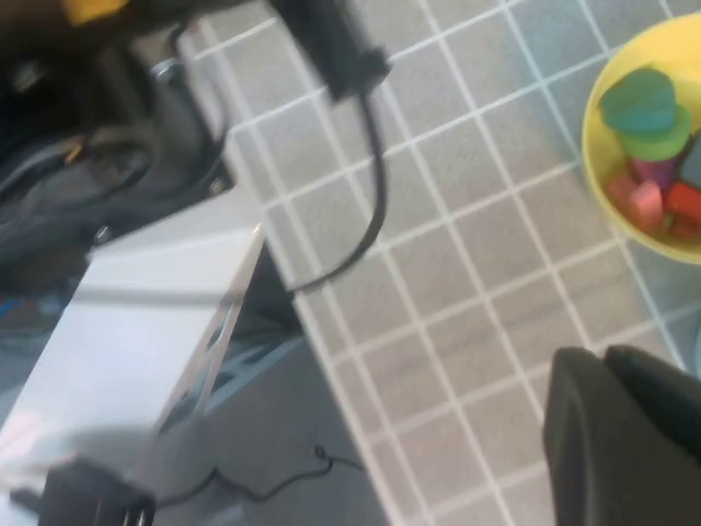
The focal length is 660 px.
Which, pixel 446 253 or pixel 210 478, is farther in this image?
pixel 210 478

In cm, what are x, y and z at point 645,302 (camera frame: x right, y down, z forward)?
(16.0, 1.7, 35.3)

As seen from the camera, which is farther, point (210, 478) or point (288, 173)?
point (210, 478)

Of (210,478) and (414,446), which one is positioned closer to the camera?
(414,446)

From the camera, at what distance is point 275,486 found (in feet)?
3.114

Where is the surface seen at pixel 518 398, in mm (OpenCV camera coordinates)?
(94, 68, 354)

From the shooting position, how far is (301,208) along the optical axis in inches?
14.86

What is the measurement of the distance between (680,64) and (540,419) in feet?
0.660

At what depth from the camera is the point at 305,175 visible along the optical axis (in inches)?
14.92

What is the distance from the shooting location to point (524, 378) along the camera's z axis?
355 mm

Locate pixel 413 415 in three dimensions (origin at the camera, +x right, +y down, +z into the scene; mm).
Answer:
(39, 79, 359)

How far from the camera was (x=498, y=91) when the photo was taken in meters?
0.371

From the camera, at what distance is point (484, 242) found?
1.194ft

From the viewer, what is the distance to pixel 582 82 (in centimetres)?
36.6

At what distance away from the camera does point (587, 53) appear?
1.204 ft

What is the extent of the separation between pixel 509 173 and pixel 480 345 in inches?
3.79

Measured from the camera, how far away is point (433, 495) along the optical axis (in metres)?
0.354

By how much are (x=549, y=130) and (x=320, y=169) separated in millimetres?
128

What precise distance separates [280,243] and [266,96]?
8.7 cm

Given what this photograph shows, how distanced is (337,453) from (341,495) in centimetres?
5.8

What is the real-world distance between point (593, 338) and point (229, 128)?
234mm
